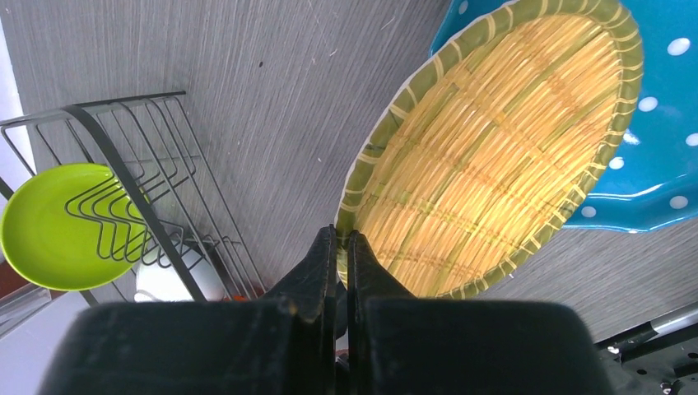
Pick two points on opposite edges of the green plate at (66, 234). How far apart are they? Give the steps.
Physical size: about 14.3 cm
Edges: (34, 177), (103, 284)
Size in the image = sqrt((103 - 34)^2 + (284 - 177)^2) = 127 px
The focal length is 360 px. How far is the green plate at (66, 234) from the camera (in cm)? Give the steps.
Depth = focal length * physical size / size in the image = 360 * 14.3 / 127 = 40.5 cm
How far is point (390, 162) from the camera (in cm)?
14.8
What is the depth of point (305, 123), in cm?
31.0
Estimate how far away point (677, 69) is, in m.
0.185
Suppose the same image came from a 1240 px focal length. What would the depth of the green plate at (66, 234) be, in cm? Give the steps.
Depth = focal length * physical size / size in the image = 1240 * 14.3 / 127 = 139.6 cm
